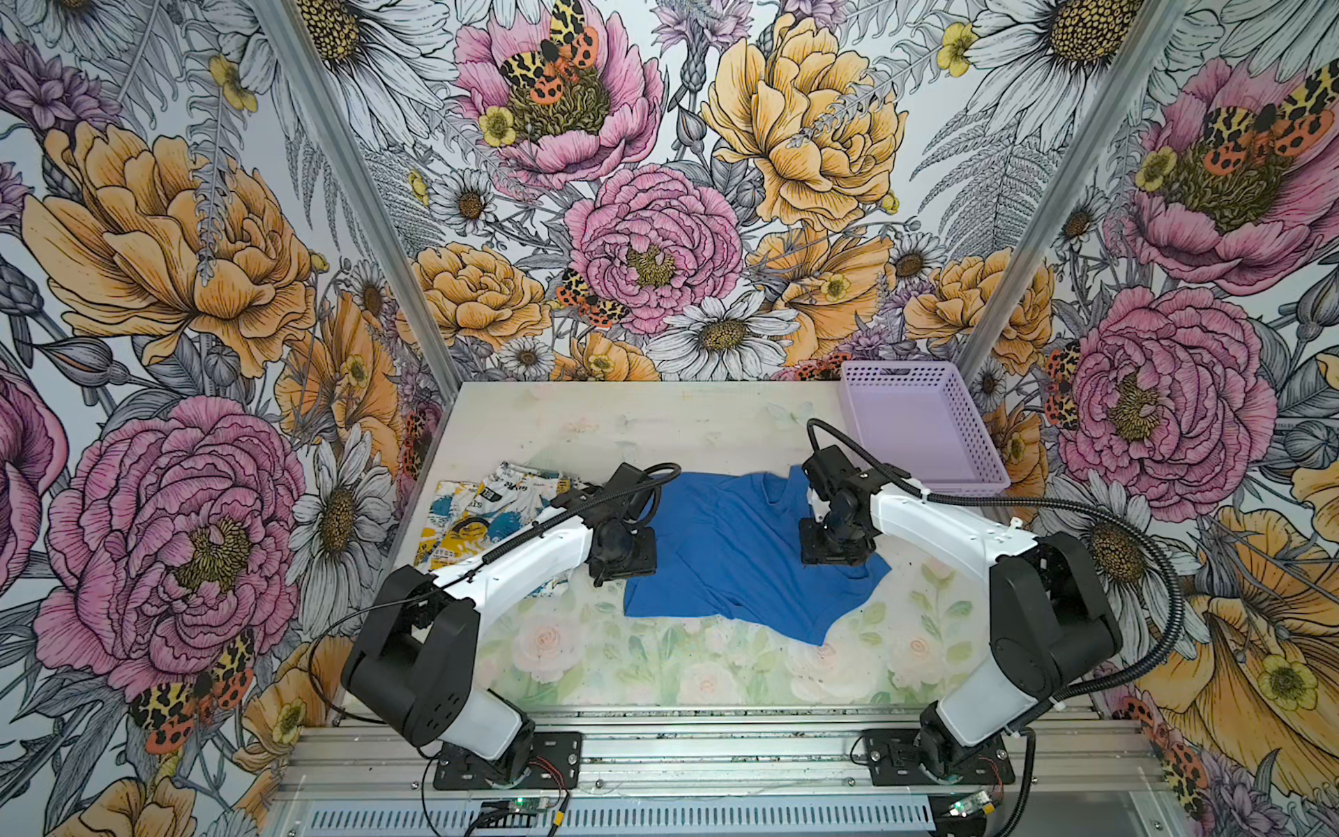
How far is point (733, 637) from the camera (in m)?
0.870
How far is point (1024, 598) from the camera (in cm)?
45.9
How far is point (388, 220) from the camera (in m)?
0.960
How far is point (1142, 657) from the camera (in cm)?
45.5
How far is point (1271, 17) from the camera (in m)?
0.603
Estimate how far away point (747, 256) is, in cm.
102.5
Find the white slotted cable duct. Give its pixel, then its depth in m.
(307, 817), 0.719 m
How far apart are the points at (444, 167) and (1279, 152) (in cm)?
113.0
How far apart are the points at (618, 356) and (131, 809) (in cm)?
97.4
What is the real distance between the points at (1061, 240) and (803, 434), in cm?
58.0
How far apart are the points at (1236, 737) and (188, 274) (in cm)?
135.8
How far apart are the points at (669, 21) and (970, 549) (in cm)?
79.9
